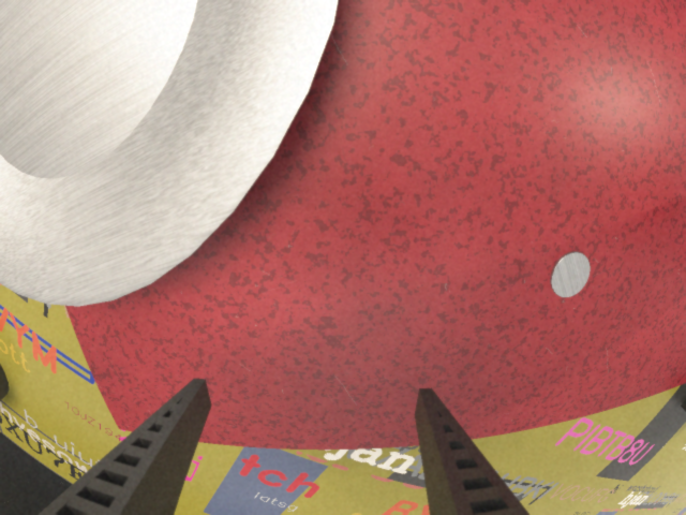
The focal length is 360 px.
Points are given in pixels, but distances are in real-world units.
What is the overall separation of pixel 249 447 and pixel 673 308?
0.921ft

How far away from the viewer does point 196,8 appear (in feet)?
0.346

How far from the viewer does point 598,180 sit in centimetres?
13.2

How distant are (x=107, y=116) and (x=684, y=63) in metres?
0.283

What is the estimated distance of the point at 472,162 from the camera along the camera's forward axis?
131 millimetres

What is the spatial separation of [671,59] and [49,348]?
394 mm

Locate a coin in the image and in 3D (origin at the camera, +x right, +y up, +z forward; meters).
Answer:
(569, 274), at (0.107, -0.008, 0.145)

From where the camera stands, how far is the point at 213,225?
0.116 metres

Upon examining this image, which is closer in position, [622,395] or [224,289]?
[224,289]

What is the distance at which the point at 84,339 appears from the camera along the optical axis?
0.535ft

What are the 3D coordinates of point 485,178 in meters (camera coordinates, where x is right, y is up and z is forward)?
(0.057, 0.032, 0.133)

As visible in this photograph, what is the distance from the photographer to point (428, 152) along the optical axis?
5.12 inches

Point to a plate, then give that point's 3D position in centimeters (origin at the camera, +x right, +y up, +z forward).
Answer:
[137,131], at (-8.3, 5.1, 12.2)

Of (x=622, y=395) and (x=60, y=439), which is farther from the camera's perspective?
(x=60, y=439)

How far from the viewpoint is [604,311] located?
0.510ft

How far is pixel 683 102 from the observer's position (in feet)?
0.374

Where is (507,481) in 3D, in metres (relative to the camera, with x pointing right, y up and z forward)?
(0.120, -0.164, 0.207)

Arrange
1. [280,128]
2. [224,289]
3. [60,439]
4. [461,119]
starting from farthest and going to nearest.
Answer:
[60,439] > [224,289] > [461,119] > [280,128]

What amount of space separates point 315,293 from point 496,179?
89 mm
